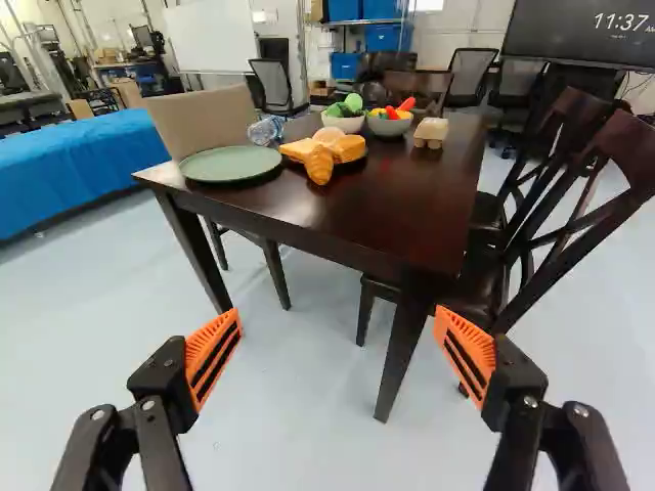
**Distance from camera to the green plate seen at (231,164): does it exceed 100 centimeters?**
No.

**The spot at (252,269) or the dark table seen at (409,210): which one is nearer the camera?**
The dark table seen at (409,210).

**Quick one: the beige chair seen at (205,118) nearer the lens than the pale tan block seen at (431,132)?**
No.

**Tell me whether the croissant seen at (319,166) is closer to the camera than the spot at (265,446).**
Yes.

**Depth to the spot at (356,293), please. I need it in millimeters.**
Approximately 1256 millimeters.

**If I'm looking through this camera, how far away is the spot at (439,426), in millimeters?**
Approximately 811 millimeters.

